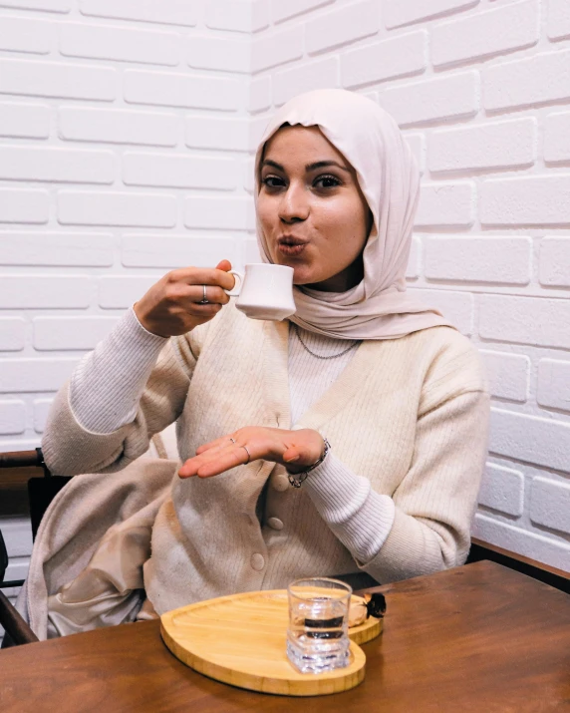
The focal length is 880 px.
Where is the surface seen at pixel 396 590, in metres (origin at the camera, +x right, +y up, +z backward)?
(0.15, -0.31, -1.16)

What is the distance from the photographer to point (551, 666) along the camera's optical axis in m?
0.95

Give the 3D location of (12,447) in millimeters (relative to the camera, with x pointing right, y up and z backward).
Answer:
(-664, -221, -2135)

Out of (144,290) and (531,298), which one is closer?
(531,298)

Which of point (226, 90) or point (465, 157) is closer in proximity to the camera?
point (465, 157)

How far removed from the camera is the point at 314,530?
4.61ft

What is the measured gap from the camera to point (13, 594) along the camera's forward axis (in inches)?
86.0

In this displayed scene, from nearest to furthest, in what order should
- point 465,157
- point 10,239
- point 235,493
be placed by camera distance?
point 235,493 → point 465,157 → point 10,239

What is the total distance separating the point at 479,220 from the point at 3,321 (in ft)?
3.74

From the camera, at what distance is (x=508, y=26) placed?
161 cm

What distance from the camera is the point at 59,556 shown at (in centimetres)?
163

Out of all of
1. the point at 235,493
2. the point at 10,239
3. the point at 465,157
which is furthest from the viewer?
the point at 10,239

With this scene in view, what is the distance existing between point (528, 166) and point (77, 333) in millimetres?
1153

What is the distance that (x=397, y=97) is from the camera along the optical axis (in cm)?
187

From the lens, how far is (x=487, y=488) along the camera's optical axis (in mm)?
1720

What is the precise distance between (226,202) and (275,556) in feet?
3.89

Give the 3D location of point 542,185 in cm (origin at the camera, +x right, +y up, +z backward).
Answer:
(46, 30, -157)

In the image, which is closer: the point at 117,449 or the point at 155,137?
the point at 117,449

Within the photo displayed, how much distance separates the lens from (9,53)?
207 cm

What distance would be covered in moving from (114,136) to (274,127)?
2.72ft

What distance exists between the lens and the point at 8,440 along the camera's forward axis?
2129mm

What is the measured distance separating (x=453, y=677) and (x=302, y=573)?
514mm

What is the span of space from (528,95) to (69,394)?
38.0 inches
